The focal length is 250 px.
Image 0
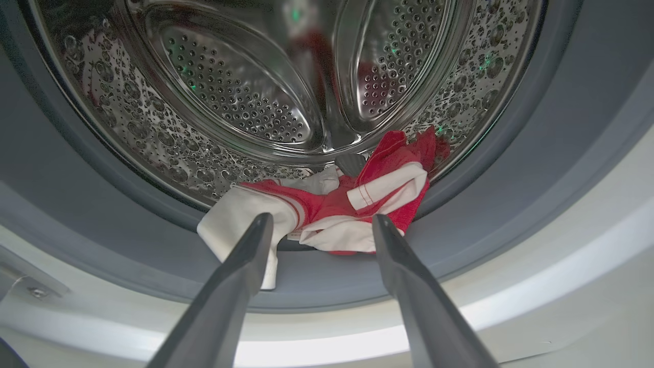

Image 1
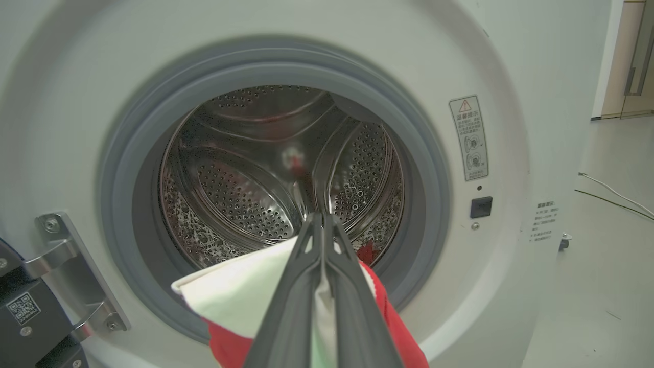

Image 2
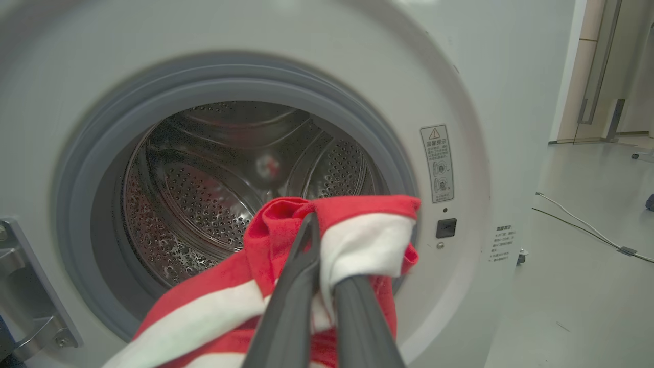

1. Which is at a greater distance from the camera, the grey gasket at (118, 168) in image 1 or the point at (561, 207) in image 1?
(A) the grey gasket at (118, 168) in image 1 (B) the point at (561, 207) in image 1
(B) the point at (561, 207) in image 1
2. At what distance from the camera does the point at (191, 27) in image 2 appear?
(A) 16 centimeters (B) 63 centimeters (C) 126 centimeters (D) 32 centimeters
(A) 16 centimeters
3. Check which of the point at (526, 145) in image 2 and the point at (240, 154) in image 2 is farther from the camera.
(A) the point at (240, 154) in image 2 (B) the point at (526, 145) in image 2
(A) the point at (240, 154) in image 2
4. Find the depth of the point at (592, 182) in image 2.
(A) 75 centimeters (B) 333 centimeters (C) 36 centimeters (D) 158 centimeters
(D) 158 centimeters
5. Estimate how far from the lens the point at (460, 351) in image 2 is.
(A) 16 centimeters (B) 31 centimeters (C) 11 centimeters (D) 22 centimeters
(B) 31 centimeters
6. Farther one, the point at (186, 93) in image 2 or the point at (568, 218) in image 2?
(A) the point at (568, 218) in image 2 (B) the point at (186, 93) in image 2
(A) the point at (568, 218) in image 2
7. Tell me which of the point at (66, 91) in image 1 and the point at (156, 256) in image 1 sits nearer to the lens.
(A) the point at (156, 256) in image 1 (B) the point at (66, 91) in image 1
(B) the point at (66, 91) in image 1
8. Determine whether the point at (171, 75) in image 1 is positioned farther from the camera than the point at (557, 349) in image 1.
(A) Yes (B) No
(B) No
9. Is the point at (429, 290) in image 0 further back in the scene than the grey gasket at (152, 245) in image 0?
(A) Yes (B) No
(B) No
